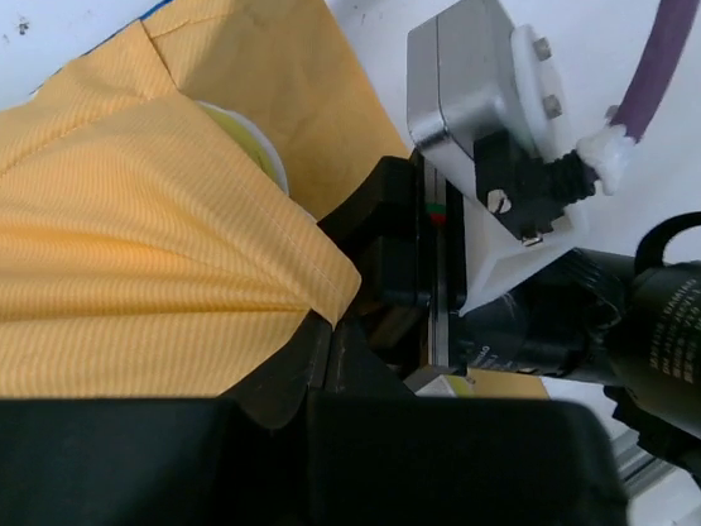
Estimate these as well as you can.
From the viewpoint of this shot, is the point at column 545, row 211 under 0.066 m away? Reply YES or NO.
NO
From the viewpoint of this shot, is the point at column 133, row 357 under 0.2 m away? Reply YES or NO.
YES
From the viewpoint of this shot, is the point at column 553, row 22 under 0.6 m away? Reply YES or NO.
YES
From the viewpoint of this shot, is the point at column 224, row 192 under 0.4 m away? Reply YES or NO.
YES
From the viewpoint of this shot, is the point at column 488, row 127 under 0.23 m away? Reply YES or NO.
YES
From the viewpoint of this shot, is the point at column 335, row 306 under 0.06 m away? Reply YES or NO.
NO
